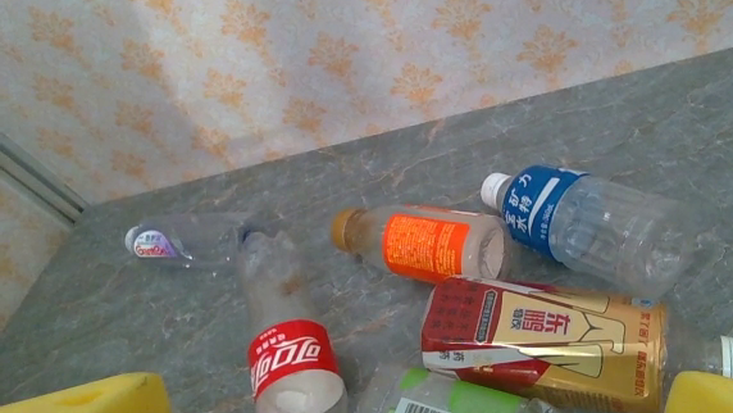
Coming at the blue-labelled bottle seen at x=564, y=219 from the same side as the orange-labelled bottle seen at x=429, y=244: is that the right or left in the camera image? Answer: Left
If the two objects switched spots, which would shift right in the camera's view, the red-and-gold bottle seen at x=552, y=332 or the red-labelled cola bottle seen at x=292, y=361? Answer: The red-labelled cola bottle
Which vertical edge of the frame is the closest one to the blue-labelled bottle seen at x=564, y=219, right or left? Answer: Right
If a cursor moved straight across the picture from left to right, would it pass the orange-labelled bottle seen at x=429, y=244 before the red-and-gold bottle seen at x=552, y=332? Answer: Yes
